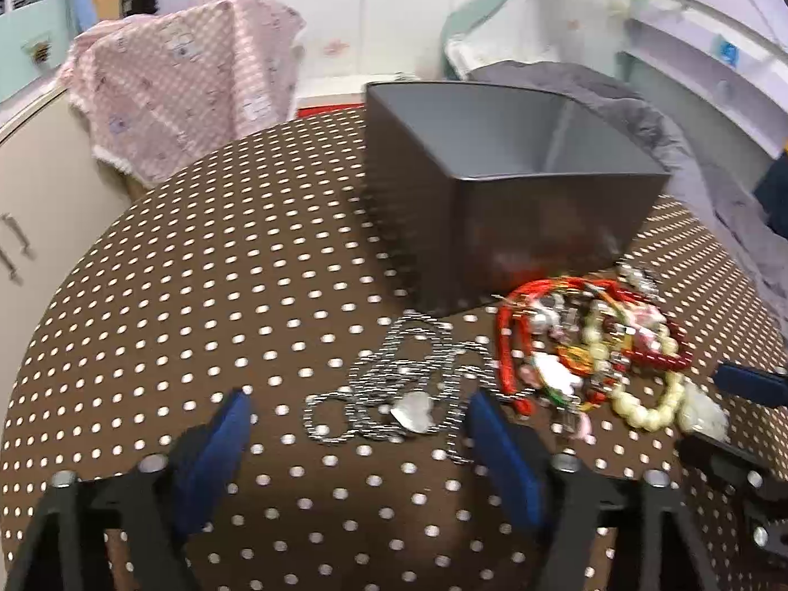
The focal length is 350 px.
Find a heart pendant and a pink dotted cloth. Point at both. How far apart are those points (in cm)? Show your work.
Heart pendant: pixel (415, 407), depth ~ 11.8 cm
Pink dotted cloth: pixel (178, 86), depth ~ 63.9 cm
Offset across the image ~ 72.9 cm
Depth offset = 63.9 - 11.8 = 52.1 cm
Distance = sqrt(offset across the image**2 + depth offset**2) = sqrt(72.9**2 + 52.1**2) = 89.6 cm
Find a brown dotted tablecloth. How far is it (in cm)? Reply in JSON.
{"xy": [245, 271], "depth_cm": 15.7}
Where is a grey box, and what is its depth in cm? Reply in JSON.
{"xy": [504, 181], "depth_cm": 9.2}
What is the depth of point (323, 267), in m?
0.16
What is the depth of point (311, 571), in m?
0.08
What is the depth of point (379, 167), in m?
0.15
